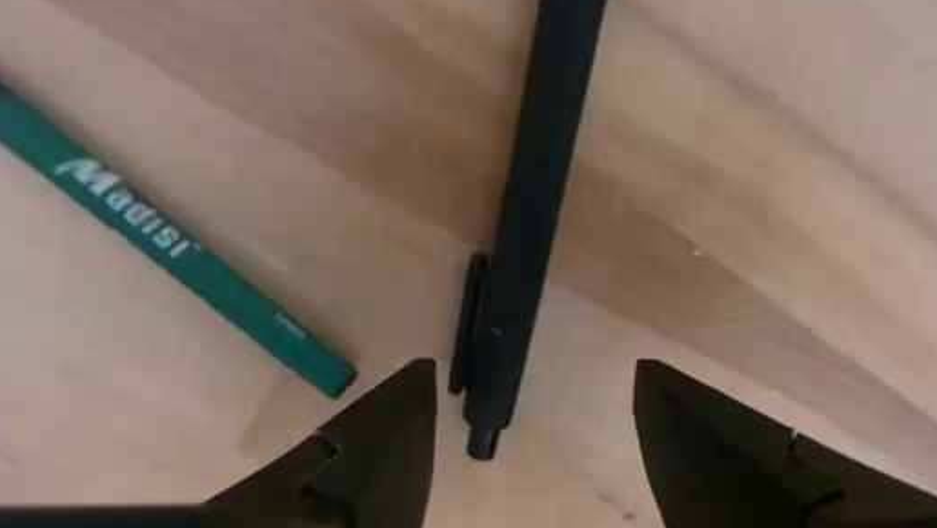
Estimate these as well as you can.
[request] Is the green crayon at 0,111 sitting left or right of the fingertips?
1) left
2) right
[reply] 1
